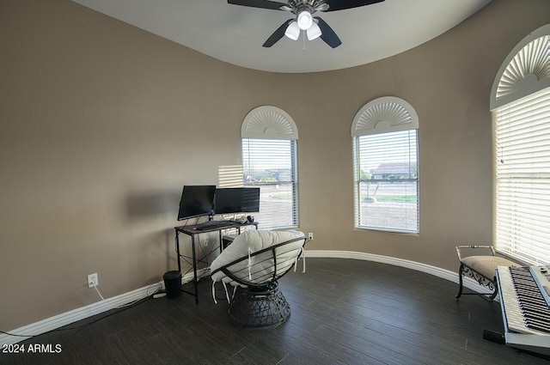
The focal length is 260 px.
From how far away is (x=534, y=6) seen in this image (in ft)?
7.73

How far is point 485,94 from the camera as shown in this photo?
2928mm

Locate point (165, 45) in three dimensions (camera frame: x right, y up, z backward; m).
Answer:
(-1.41, 1.77, -3.32)

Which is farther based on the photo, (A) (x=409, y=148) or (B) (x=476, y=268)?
(A) (x=409, y=148)

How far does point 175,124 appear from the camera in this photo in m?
3.41

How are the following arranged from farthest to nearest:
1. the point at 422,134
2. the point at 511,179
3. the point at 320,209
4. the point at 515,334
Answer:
the point at 320,209
the point at 422,134
the point at 511,179
the point at 515,334

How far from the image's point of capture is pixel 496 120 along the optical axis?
113 inches

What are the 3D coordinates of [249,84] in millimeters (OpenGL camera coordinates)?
(-410, 1586, -4184)

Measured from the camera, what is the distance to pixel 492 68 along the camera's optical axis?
9.27ft

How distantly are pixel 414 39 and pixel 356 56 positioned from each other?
2.51 feet

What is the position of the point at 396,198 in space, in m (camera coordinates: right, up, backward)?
(1.88, -0.25, -3.99)

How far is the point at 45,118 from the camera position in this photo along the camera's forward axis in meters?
2.44

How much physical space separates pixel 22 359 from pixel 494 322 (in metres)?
4.04

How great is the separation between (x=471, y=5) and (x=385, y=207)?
8.77 ft

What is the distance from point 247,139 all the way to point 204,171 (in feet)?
3.00

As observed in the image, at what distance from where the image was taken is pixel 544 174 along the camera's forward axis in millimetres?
2299

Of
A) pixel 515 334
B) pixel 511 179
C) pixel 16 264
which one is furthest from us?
pixel 511 179

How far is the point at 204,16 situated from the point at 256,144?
1927 mm

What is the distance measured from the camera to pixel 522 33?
2496 millimetres

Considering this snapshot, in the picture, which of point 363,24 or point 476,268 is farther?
point 363,24

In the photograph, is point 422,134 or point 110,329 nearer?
point 110,329

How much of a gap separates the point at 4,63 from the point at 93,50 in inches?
29.4

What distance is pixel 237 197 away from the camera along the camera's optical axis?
11.9 ft
